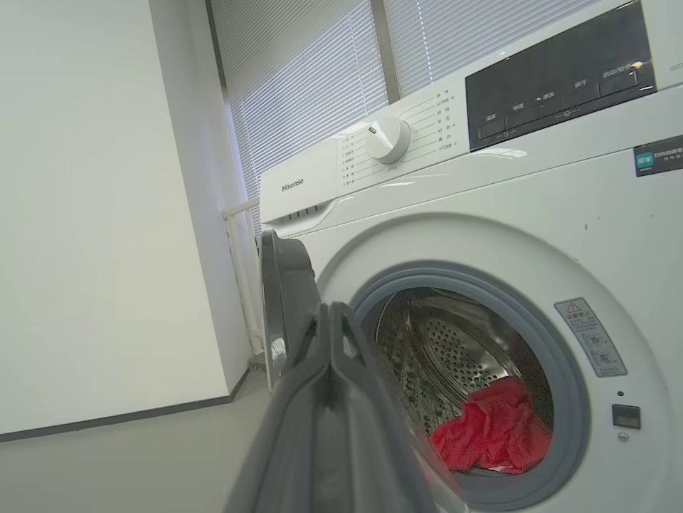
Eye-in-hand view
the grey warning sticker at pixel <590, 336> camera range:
33.3 centimetres.
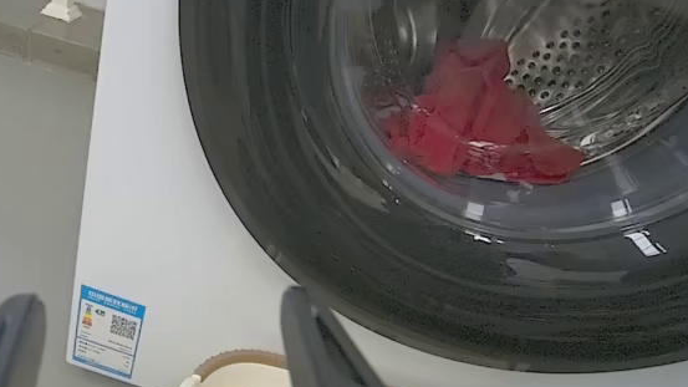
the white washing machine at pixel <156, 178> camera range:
45.8 centimetres.
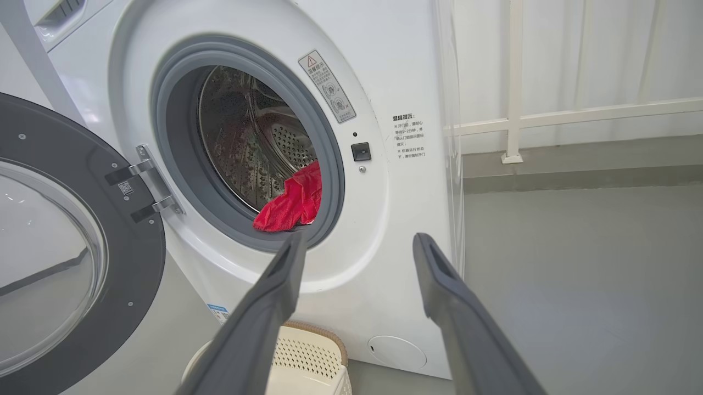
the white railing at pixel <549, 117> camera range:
85.2 centimetres.
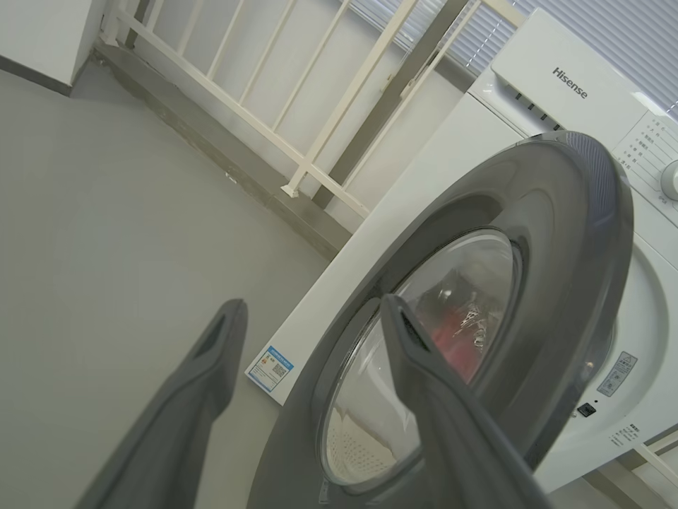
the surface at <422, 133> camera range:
121.4 centimetres.
